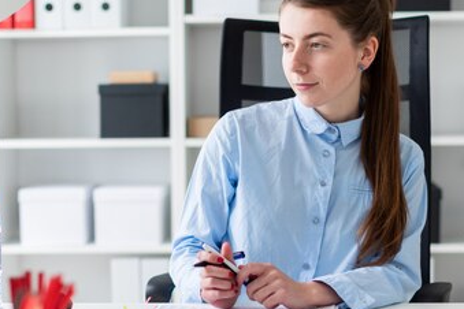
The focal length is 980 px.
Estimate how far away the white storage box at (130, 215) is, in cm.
309.2
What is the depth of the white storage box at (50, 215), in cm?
309.6
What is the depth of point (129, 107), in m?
3.084
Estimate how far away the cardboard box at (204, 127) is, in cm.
309.2
